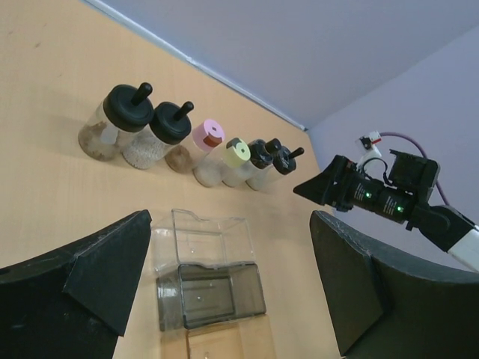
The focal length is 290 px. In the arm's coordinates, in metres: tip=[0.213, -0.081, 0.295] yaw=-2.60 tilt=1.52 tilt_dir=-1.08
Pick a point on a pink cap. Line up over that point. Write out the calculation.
Pink cap: pixel (208, 134)
Spot straight below the gripper: (51, 308)
Gap right in the image: about 0.115 m
Gap up in the image: about 0.268 m
Image right, in the arm's axes = (cos(yaw), sin(yaw)) = (cos(-2.60), sin(-2.60)) = (-0.857, -0.516)
Image up, in the arm's axes = (-sin(yaw), cos(yaw)) = (0.516, -0.857)
Move = gap right * image right + gap up * image up = 0.115 * (-0.857, -0.516) + 0.268 * (0.516, -0.857) = (0.040, -0.289) m
Goal = tip + move = (0.213, -0.081) + (0.040, -0.289) = (0.253, -0.370) m
Length of the move = sqrt(0.040^2 + (-0.289)^2) = 0.292 m
Lined up before moving (within 0.02 m)? 0.292 >= 0.02, so no
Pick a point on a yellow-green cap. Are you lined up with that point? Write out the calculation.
Yellow-green cap: pixel (236, 153)
Spot straight below the gripper: (51, 308)
Gap right in the image: about 0.180 m
Gap up in the image: about 0.268 m
Image right, in the arm's axes = (cos(yaw), sin(yaw)) = (cos(-2.60), sin(-2.60)) = (-0.857, -0.516)
Image up, in the arm's axes = (-sin(yaw), cos(yaw)) = (0.516, -0.857)
Move = gap right * image right + gap up * image up = 0.180 * (-0.857, -0.516) + 0.268 * (0.516, -0.857) = (-0.016, -0.323) m
Goal = tip + move = (0.213, -0.081) + (-0.016, -0.323) = (0.197, -0.404) m
Length of the move = sqrt((-0.016)^2 + (-0.323)^2) = 0.323 m
Lined up (within 0.02 m)? 0.323 >= 0.02, so no
